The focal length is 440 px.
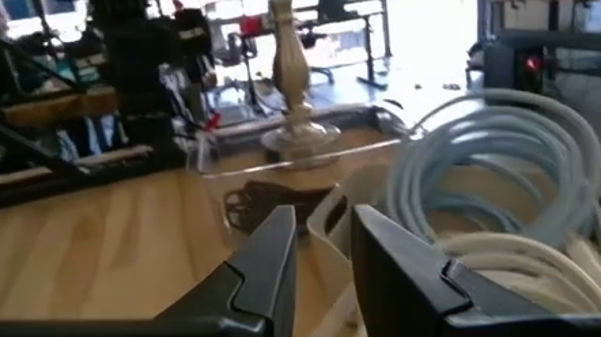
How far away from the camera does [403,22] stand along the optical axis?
4.477 metres

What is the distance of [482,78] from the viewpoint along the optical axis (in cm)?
366.0

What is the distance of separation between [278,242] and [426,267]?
1.07 inches

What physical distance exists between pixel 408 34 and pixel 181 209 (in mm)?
4372

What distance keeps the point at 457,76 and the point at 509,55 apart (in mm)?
808

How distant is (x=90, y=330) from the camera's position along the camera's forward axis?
0.117ft

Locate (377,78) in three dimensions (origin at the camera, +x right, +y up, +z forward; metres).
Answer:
(0.766, 0.909, 4.454)

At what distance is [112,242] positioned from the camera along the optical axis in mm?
527

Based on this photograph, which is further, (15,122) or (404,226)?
(15,122)

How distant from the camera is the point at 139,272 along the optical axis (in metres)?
0.458

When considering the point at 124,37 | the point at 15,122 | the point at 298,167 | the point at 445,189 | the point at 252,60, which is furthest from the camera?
the point at 252,60

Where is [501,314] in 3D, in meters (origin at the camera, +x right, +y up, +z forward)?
(0.027, -0.020, 0.062)

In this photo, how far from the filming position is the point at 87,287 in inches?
17.48

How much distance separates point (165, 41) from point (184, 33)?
0.159ft

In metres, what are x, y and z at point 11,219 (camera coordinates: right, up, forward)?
(-0.423, -0.075, 0.637)

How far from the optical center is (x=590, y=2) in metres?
3.085

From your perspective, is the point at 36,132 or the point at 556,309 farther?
the point at 36,132

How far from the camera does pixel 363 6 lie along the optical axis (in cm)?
438.1

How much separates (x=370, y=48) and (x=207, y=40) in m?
4.129

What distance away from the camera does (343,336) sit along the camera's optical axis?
1.115 feet

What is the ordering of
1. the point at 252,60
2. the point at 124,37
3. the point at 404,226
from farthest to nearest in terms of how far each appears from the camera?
the point at 252,60
the point at 124,37
the point at 404,226

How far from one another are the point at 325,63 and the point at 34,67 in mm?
3112
